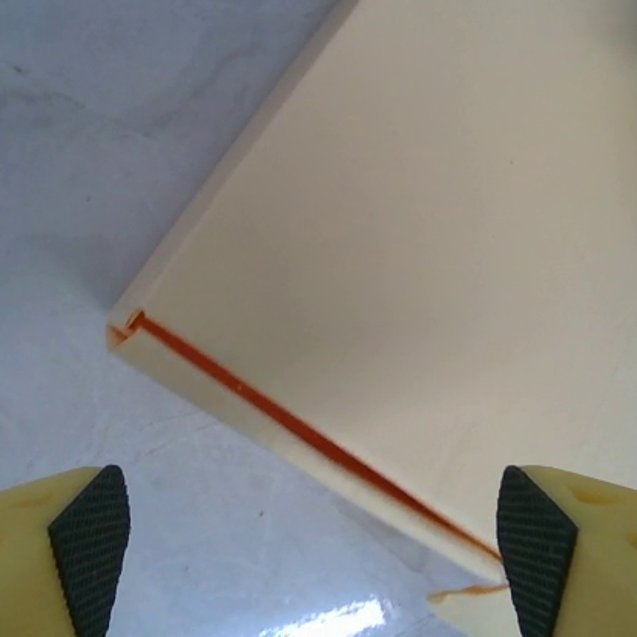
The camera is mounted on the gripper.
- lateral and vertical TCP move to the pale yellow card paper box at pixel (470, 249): Right by 3.8 centimeters, up by 1.5 centimeters
